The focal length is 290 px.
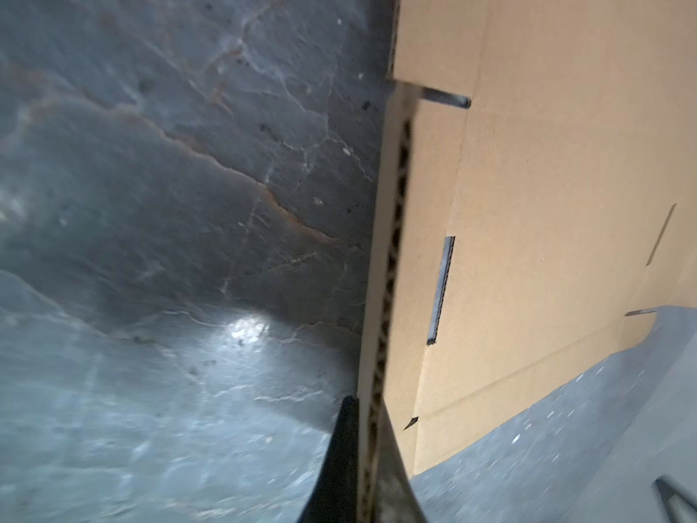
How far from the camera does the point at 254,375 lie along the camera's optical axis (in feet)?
0.388

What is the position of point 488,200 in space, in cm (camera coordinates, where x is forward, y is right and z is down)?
(12.2, 6.0, -2.5)

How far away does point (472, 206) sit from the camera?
120 mm

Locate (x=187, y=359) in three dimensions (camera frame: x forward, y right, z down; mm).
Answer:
(104, -55, 31)

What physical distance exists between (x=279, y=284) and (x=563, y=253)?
0.540 ft

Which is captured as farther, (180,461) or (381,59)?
(180,461)

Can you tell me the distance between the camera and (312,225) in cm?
10.5

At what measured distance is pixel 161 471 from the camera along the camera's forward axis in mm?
116

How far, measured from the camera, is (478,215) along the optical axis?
4.86 inches

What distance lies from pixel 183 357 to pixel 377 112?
10.2 centimetres

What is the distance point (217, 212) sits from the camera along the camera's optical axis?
0.298ft

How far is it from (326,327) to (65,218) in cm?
8.6

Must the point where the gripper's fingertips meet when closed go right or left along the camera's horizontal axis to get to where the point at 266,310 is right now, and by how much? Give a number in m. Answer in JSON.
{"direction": "left", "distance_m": 0.035}

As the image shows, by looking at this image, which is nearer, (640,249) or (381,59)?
(381,59)

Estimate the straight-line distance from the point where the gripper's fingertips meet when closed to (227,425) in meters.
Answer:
0.060

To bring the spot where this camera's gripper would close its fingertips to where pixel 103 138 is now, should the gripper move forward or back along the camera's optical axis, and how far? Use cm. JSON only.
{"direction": "back", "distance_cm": 2.3}

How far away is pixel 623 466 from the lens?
55.2cm

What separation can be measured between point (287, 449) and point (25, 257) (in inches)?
4.62

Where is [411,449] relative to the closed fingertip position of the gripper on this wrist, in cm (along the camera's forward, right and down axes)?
(7.7, 3.2, 5.6)

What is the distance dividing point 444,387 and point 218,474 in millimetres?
116

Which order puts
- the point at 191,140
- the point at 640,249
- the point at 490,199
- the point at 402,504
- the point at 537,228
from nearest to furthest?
the point at 402,504 < the point at 191,140 < the point at 490,199 < the point at 537,228 < the point at 640,249

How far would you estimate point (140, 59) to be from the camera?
0.232ft

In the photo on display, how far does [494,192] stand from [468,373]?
0.332 ft

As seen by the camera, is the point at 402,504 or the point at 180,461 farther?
the point at 180,461

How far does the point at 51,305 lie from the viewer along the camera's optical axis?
0.082m

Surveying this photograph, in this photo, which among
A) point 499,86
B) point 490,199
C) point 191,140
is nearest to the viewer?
point 191,140

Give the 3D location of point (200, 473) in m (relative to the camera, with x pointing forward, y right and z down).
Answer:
(0.124, -0.059, 0.080)
